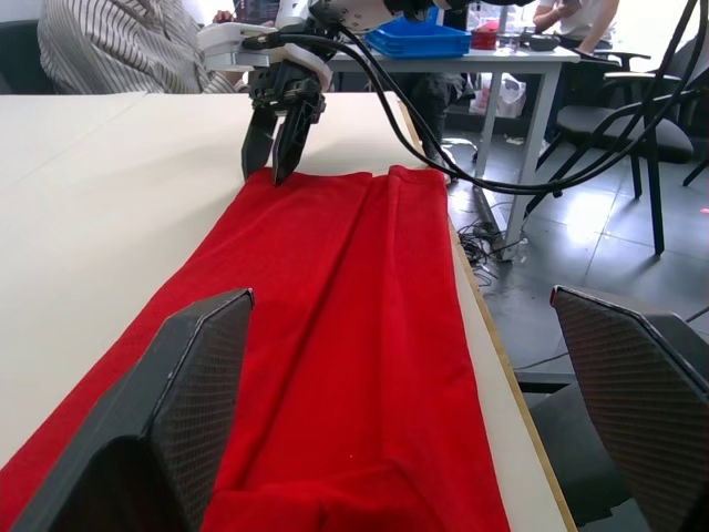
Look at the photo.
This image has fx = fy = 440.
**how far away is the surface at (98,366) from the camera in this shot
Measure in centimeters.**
Its depth is about 21.5 centimeters.

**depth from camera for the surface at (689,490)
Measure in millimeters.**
I'd say 62 millimeters.

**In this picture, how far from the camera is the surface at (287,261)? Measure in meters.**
I'd say 0.284 meters.

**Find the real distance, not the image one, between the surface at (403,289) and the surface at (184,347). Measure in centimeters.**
Roughly 19.4 centimeters in a straight line.

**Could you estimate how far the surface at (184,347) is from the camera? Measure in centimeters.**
Approximately 6.8 centimeters.

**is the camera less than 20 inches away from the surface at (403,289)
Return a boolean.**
true

